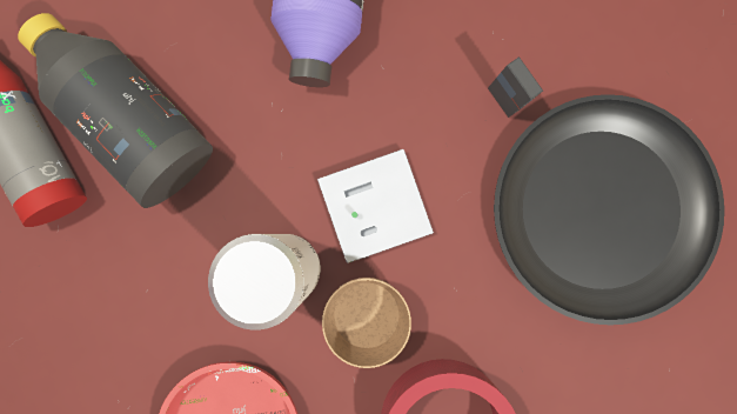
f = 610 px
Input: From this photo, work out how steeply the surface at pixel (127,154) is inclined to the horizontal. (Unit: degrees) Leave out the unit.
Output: 17
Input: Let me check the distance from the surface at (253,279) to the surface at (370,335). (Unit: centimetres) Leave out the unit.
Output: 15.4
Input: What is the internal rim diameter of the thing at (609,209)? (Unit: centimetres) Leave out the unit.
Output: 16.3
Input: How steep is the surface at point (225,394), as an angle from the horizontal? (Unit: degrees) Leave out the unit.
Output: 0
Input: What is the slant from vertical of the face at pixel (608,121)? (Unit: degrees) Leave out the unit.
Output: 70
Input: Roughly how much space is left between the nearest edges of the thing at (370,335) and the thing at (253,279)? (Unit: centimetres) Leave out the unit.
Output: 1.4
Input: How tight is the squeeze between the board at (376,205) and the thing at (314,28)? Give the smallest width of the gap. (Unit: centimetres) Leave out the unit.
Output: 6.2
